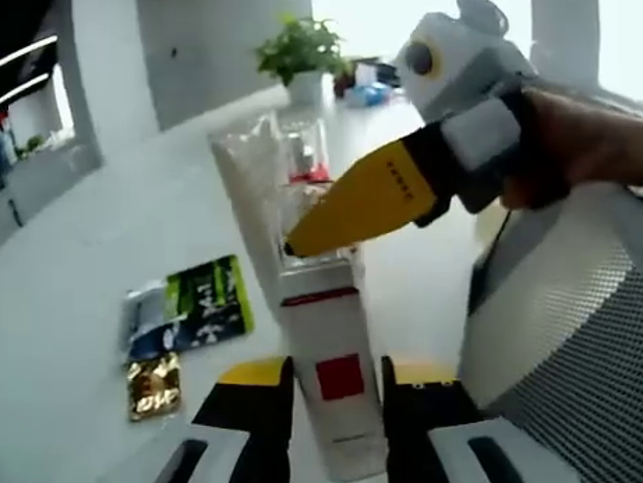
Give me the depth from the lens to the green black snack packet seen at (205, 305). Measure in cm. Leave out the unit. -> 28.5
